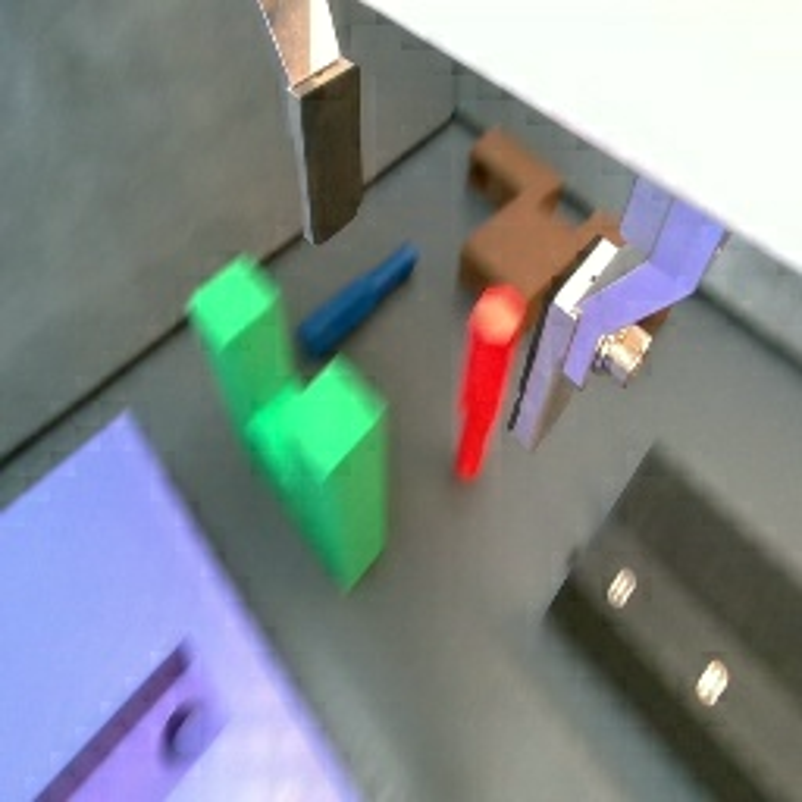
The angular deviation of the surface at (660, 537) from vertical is 38°.
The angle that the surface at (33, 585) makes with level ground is 1°.
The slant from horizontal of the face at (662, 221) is 90°.
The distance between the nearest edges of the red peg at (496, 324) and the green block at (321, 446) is 49 mm.
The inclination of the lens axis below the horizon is 54°.
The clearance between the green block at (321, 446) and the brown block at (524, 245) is 149 mm.
